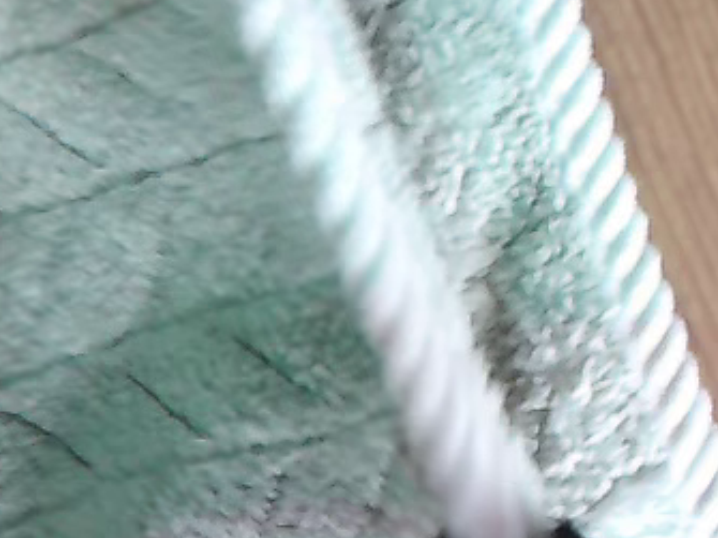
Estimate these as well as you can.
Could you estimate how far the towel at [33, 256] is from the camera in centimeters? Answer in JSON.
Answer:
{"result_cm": 14.6}
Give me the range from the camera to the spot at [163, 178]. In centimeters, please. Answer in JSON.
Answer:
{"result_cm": 14.9}
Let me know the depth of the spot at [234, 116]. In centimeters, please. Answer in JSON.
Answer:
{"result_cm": 15.0}
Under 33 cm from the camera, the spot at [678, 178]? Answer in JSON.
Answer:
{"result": true}
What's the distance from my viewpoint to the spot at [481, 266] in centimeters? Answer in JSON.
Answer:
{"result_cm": 14.9}
